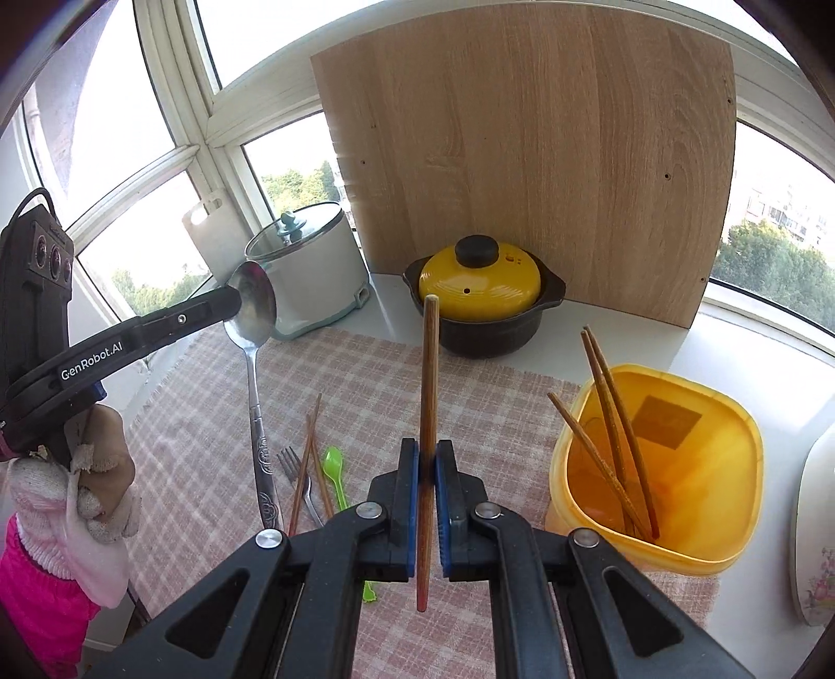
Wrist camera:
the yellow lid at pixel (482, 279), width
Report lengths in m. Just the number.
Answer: 0.141
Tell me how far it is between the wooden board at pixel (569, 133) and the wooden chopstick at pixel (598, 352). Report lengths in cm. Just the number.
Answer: 27.8
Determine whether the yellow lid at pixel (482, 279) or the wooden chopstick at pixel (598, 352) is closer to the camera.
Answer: wooden chopstick
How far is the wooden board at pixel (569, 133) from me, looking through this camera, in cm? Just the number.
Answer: 26.4
